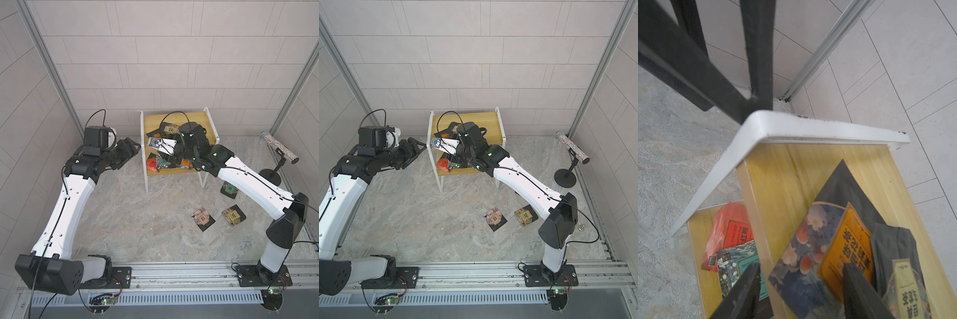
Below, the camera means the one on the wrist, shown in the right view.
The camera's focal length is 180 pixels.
If I'm the end effector, what's the offset to the beige tea bag at (908, 286) from my fingertips?
Options: 3 inches to the right, 1 inch down and 1 inch forward | 3 inches to the right, 1 inch up and 1 inch forward | 3 inches to the left, 1 inch down and 1 inch forward | 3 inches to the left, 1 inch up and 1 inch forward
=> 3 inches to the right, 1 inch down and 1 inch forward
gripper to the orange-labelled tea bag at (831, 248): go left or go right?
Options: left | right
=> right
